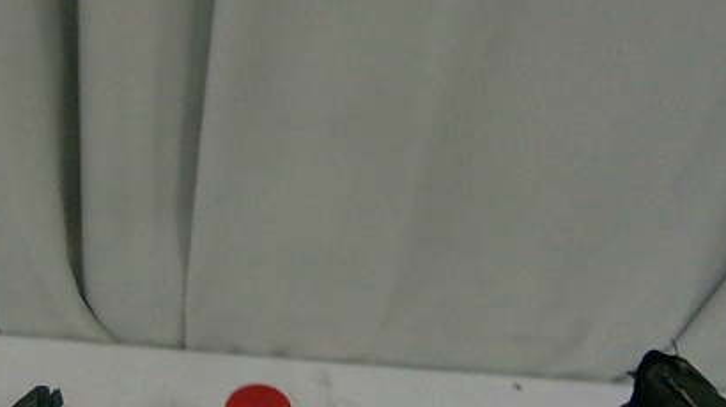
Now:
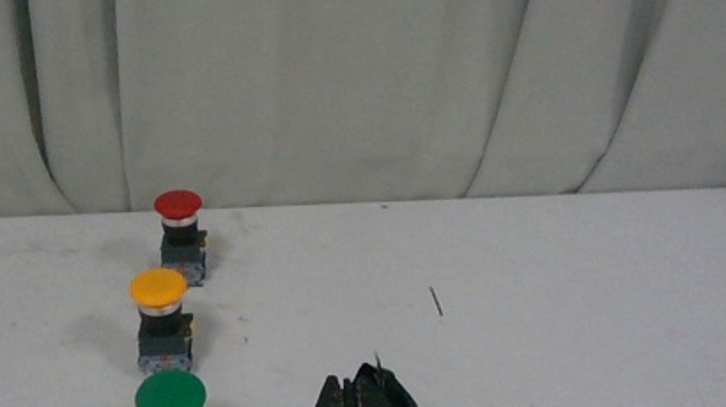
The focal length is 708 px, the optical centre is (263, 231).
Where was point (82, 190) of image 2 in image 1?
[125, 321]
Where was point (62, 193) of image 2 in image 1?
[99, 322]
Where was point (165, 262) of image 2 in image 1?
out of view
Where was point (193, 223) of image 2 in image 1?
out of view
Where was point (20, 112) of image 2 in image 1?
[53, 232]
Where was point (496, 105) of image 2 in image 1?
[707, 293]
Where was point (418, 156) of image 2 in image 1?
[580, 338]
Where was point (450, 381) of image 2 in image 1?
out of view
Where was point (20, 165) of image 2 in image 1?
[47, 288]
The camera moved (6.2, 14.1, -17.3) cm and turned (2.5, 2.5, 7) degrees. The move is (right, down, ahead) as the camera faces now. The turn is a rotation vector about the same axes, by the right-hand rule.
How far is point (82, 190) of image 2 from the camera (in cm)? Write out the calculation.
Same point in image 1: (125, 321)
Lens distortion: small
Without the rotation = (125, 321) rotated by (-2.5, -2.5, -7) degrees = (106, 372)
Shift in y = 372 - 190 = 182 px
Pixels from centre = 372 - 231 = 141 px
Depth = (focal length · move down - pixels from centre · move ahead) / shift = (708 · 14.1 - 141 · (-17.3)) / 182 = (9982.8 - (-2439.3)) / 182 = 12422.1 / 182 = 68.3 cm
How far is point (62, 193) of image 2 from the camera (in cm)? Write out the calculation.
Same point in image 1: (99, 322)
Lens distortion: small
Without the rotation = (99, 322) rotated by (-2.5, -2.5, -7) degrees = (79, 376)
Shift in y = 376 - 193 = 183 px
Pixels from centre = 376 - 231 = 145 px
Depth = (focal length · move down - pixels from centre · move ahead) / shift = (708 · 14.1 - 145 · (-17.3)) / 183 = (9982.8 - (-2508.5)) / 183 = 12491.3 / 183 = 68.3 cm
